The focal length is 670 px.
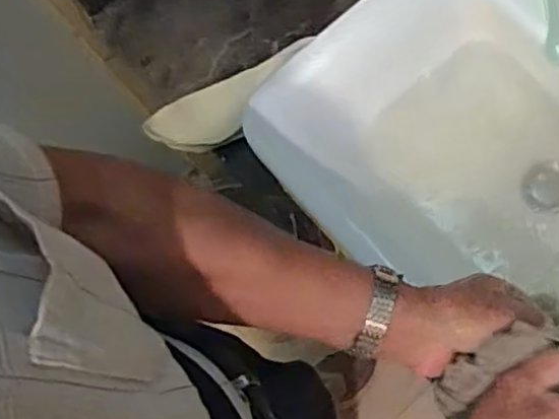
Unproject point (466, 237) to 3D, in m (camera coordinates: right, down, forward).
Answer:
(0.199, 0.030, 0.695)

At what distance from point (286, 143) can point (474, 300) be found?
0.317m

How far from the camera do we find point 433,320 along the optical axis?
1.559ft

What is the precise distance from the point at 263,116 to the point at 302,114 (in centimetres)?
4.3

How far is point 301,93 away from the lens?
0.746m

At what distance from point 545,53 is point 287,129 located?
0.935 ft

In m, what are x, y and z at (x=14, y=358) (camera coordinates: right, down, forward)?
(-0.095, 0.057, 0.272)

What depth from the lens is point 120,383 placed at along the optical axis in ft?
1.072

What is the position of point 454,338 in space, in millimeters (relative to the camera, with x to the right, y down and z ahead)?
(129, 95, 476)

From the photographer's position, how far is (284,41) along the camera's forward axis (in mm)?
850

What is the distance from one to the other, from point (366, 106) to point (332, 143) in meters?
0.062

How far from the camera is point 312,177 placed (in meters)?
0.732

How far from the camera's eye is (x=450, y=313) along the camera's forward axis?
47.4 cm

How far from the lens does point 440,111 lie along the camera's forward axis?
0.753m

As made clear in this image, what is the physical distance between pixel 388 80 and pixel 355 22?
0.069 m

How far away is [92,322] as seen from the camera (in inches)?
12.83

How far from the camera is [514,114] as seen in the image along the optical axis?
0.724 meters
